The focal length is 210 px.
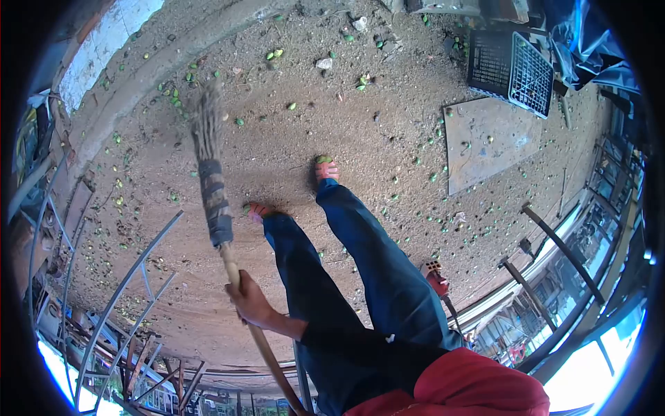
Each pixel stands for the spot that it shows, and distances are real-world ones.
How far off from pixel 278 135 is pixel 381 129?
1.445 ft

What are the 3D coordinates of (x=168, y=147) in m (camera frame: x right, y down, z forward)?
(-0.719, -0.270, 0.683)

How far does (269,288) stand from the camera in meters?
1.304

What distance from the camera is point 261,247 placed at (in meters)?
1.100

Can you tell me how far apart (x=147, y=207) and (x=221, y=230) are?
2.830ft

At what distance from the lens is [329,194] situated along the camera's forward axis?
2.764 feet

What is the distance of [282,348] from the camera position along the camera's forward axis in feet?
6.612

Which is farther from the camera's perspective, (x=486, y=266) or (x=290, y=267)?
(x=486, y=266)

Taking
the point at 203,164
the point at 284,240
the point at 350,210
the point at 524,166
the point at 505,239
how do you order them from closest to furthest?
the point at 203,164 → the point at 350,210 → the point at 284,240 → the point at 524,166 → the point at 505,239

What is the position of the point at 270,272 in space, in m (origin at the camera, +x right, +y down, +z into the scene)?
(-0.388, 0.379, 1.208)

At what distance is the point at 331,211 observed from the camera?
2.541 feet

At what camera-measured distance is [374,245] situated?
56.1 centimetres

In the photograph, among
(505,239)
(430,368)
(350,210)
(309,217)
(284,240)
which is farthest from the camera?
(505,239)

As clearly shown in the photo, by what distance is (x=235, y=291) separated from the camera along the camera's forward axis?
361 mm

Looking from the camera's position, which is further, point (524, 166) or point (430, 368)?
point (524, 166)

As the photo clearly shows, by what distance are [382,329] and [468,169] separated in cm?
103.4

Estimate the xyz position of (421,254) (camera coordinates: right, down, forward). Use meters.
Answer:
(0.611, 0.315, 1.399)

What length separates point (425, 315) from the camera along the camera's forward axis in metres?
0.408

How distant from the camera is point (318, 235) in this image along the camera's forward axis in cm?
112.5

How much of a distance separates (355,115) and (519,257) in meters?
3.182

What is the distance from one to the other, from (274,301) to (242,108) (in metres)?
1.294

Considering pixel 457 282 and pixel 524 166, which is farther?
pixel 457 282

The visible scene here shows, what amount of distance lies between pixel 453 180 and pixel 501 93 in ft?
1.908
